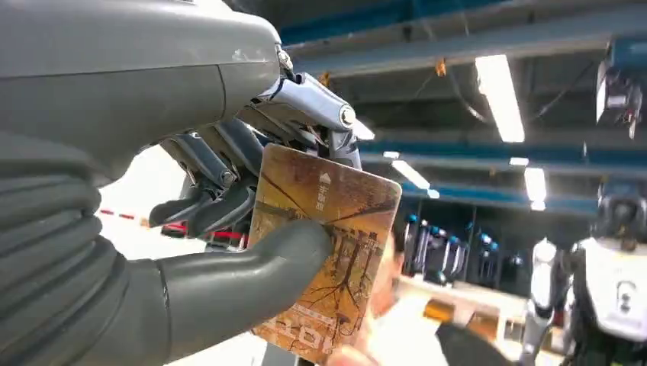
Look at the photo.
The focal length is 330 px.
How far away does point column 566, row 259 sit from the point where this was shot? Use a full sentence.
The camera depth at point column 566, row 259 is 4.8 ft.
How far away from the viewer does point column 601, row 312 sit? Use a full sentence.
Point column 601, row 312 sits 4.2 ft from the camera.
What distance separates point column 601, row 312 from point column 566, row 259? Use a full sentence.
The vector from point column 601, row 312 to point column 566, row 259 has a length of 0.8 ft.
